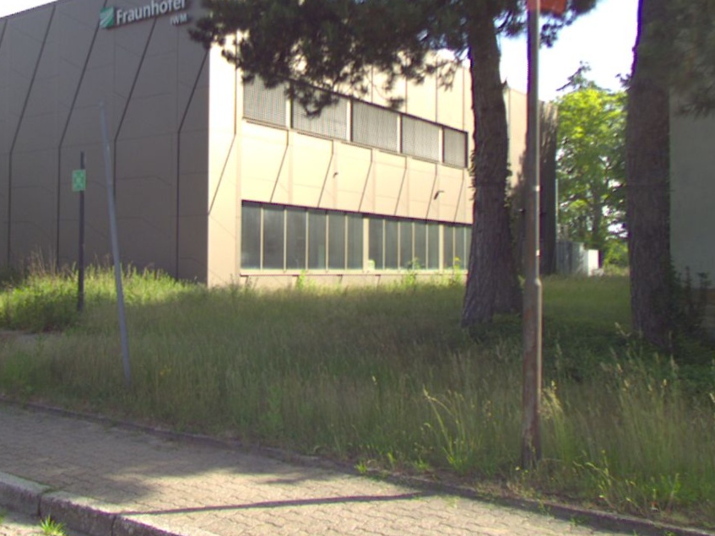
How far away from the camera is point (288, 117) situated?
89.9 ft

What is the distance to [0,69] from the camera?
94.0 ft

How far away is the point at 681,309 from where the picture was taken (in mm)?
14419

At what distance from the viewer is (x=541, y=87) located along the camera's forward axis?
18.3ft

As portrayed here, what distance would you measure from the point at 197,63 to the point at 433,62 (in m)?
15.5

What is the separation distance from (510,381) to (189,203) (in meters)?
16.3

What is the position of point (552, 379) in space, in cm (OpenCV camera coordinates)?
(197, 111, 937)

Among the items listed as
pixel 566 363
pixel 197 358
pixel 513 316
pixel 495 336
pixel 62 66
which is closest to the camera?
pixel 197 358

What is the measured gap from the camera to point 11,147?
92.8ft

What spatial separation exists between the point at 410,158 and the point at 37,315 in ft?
67.0

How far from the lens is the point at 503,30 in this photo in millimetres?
9371

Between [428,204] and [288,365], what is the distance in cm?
2745

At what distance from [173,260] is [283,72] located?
1255 centimetres

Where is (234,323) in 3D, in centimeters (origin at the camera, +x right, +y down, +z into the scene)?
(-244, 107, 1654)

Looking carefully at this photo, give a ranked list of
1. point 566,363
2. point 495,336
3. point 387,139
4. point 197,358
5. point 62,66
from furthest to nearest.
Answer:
point 387,139, point 62,66, point 495,336, point 566,363, point 197,358

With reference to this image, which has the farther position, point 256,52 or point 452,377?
point 256,52

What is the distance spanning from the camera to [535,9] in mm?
5592

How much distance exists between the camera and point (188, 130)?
947 inches

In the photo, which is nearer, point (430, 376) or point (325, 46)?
point (430, 376)

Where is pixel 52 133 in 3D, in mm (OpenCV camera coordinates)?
(-10355, -4445, 27317)

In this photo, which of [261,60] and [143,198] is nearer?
[261,60]

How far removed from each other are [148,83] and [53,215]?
5.83 m

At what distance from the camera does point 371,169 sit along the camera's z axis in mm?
31955
